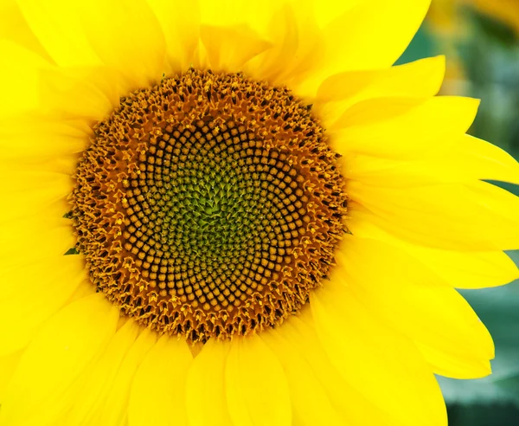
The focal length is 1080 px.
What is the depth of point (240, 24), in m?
0.354
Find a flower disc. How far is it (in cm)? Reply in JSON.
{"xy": [209, 205], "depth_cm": 41.4}
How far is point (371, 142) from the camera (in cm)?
38.9
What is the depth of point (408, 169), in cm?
38.9
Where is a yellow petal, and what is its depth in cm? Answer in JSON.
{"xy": [412, 299], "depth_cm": 39.9}
